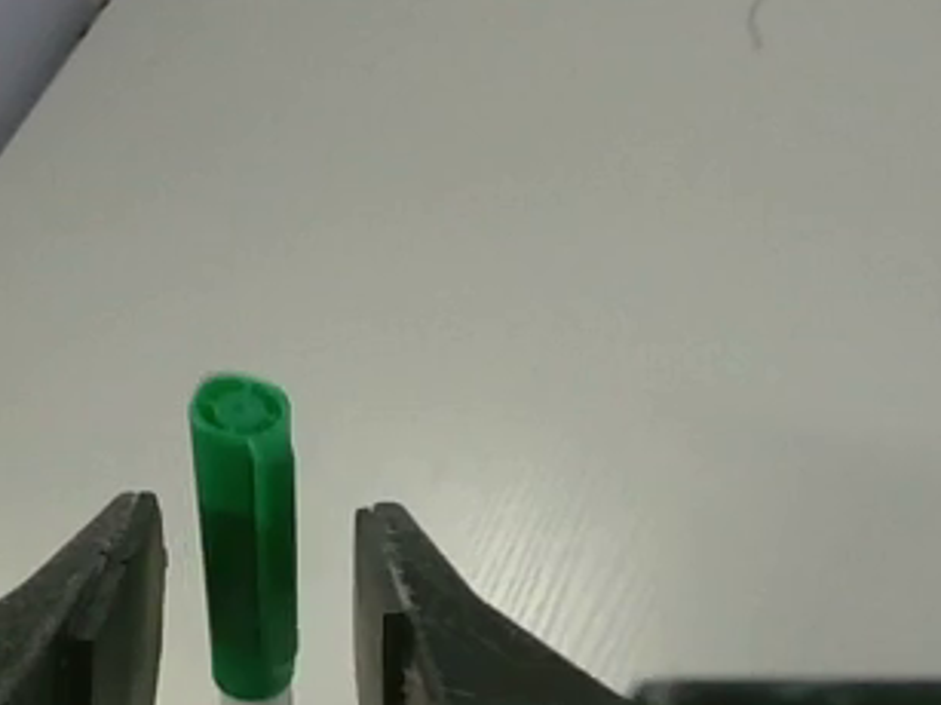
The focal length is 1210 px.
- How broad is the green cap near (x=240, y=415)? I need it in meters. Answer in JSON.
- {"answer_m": 0.011}
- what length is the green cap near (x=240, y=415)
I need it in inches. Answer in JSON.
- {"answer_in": 1.7}
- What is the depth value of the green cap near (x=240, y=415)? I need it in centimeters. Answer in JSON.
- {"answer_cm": 14.4}
